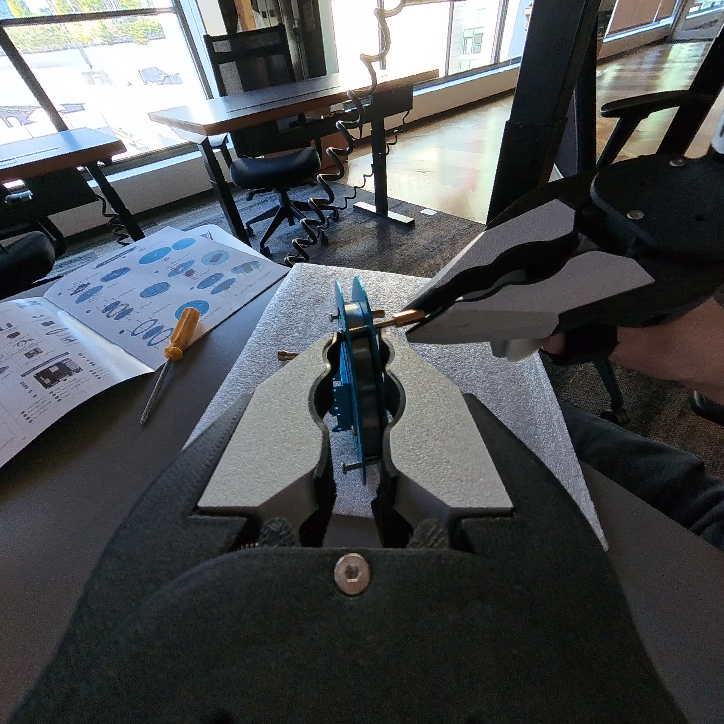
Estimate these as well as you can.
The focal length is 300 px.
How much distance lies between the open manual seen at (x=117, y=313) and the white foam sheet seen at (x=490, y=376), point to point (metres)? approx 0.429 metres
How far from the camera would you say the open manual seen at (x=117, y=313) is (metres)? About 0.373 metres from the camera.
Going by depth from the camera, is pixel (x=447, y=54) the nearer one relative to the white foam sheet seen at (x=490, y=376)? no
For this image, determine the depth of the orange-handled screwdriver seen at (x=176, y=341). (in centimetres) That's 31.2 centimetres.
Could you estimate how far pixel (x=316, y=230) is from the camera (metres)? 2.091 metres.
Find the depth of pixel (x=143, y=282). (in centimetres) It's about 41.6 centimetres away.
